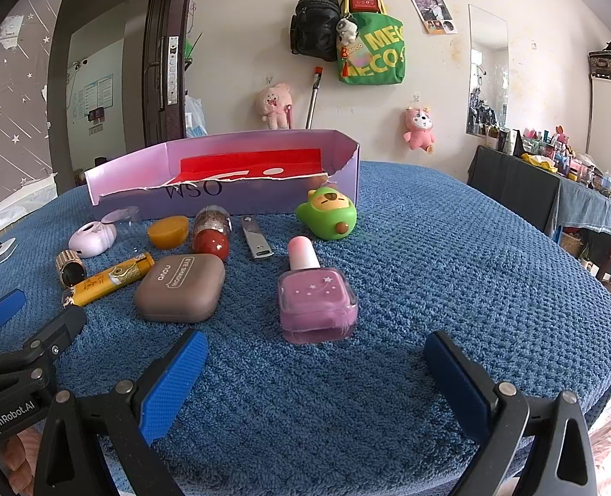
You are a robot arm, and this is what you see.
**Can you tell how far the pink nail polish bottle is from the camera? [millimetres] Return JSON.**
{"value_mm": 113}

**What distance is the brown eye-shadow case from the camera at? [millimetres] Return JSON.**
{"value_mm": 120}

